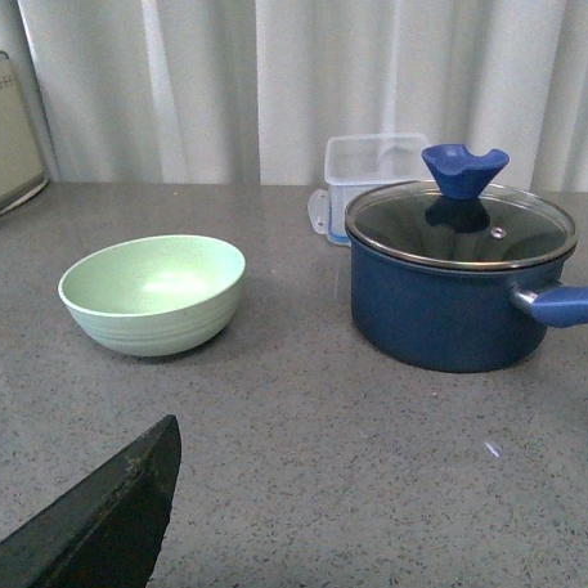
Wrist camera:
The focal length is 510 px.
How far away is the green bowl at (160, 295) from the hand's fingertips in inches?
15.0
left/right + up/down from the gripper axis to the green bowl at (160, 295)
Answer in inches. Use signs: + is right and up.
(-6.5, -5.4)
